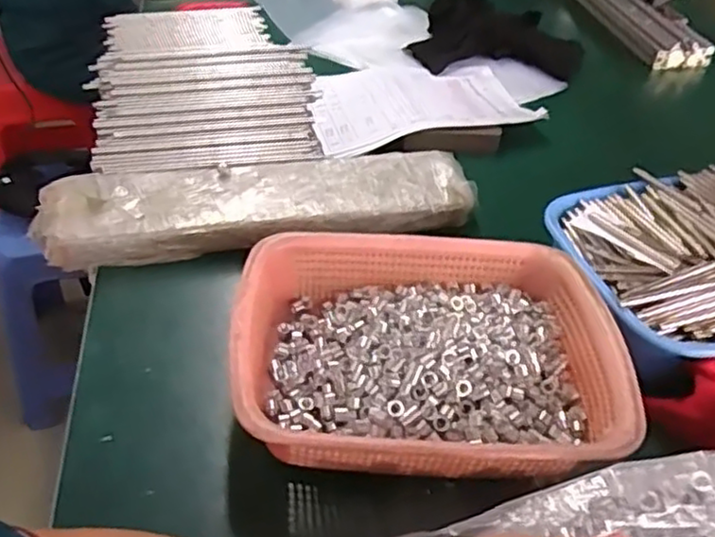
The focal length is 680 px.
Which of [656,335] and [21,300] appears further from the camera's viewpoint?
[21,300]

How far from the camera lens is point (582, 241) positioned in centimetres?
63.2

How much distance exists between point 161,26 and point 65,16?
0.304m

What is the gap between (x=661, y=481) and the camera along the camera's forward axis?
44.4 cm

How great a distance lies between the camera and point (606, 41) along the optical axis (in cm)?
126.5

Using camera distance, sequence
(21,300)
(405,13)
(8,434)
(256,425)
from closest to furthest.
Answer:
(256,425) → (405,13) → (8,434) → (21,300)

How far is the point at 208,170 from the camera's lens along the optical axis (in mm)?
710

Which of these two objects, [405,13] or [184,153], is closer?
[184,153]

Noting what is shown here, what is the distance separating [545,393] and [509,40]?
2.099 ft

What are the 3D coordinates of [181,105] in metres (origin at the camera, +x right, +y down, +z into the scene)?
(-0.201, -0.186, 0.752)

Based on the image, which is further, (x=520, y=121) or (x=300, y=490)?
(x=520, y=121)

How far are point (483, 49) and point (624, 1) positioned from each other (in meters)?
0.315

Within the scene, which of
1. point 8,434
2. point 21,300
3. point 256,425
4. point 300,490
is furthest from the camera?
point 21,300

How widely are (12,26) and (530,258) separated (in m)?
1.115

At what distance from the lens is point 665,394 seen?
56.3cm

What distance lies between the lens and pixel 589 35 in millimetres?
1297

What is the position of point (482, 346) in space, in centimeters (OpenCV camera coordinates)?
(9.9, 6.2, 55.1)

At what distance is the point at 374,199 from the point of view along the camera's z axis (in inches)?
27.70

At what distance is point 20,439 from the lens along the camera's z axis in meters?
1.244

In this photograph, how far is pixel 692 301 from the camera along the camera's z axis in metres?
0.573

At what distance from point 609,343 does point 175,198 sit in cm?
42.0

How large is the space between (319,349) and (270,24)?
690 millimetres

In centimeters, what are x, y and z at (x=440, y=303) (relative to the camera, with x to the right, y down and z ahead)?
(6.9, 3.0, 58.5)
